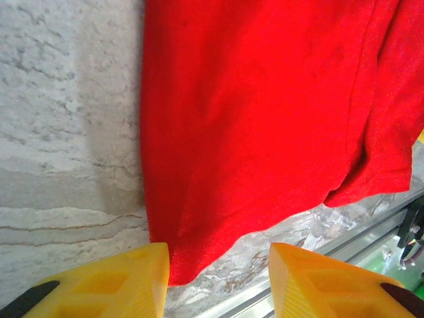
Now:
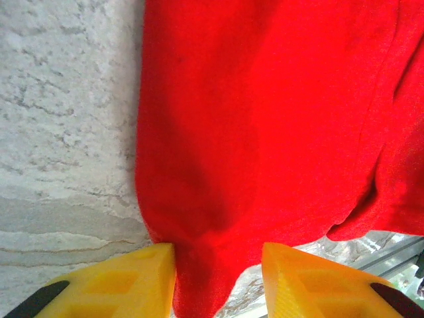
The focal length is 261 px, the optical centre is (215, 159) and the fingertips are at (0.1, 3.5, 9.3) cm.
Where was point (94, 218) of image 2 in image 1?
[100, 192]
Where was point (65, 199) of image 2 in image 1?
[70, 171]
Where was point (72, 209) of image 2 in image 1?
[78, 182]
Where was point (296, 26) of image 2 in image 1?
out of view
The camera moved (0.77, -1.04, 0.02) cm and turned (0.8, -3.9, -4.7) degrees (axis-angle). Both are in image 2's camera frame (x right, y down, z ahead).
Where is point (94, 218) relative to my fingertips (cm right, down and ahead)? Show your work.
Match in image 1: (100, 192)
Lens distortion: small
With the camera's turn undone = (100, 192) rotated by (-0.8, 3.9, 4.7) degrees = (118, 186)
Disparity in y = 186 − 218 = -32 px
Pixels from centre = 186 − 159 = 27 px
Depth = (focal length × move down − pixels from centre × move ahead) ÷ disparity = (261 × (-1.04) − 27 × 0.02) ÷ (-32) = (-271.44 − 0.54) ÷ (-32) = -271.98 ÷ (-32) = 8.5 cm
Right of the camera = (x − centre x) × depth ÷ focal length = (94 − 215) × 8.5 ÷ 261 = -3.9 cm
Down from the camera = (y − centre y) × depth ÷ focal length = (218 − 159) × 8.5 ÷ 261 = 1.9 cm
Offset = (right, down, depth) − fingertips = (-3.9, 1.9, 8.5) − (0.1, 3.5, 9.3) = (-4.0, -1.6, -0.8) cm
If I closed now, would that point be between the fingertips? maybe
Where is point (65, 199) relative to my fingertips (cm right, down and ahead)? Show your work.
Match in image 1: (70, 171)
Lens distortion: small
With the camera's turn undone = (70, 171) rotated by (-0.8, 3.9, 4.7) degrees = (92, 163)
Disparity in y = 163 − 199 = -36 px
Pixels from centre = 163 − 159 = 4 px
Depth = (focal length × move down − pixels from centre × move ahead) ÷ disparity = (261 × (-1.04) − 4 × 0.02) ÷ (-36) = (-271.44 − 0.08) ÷ (-36) = -271.52 ÷ (-36) = 7.5 cm
Right of the camera = (x − centre x) × depth ÷ focal length = (65 − 215) × 7.5 ÷ 261 = -4.3 cm
Down from the camera = (y − centre y) × depth ÷ focal length = (199 − 159) × 7.5 ÷ 261 = 1.1 cm
Offset = (right, down, depth) − fingertips = (-4.3, 1.1, 7.5) − (0.1, 3.5, 9.3) = (-4.4, -2.4, -1.8) cm
If I closed now, would that point be between the fingertips? no
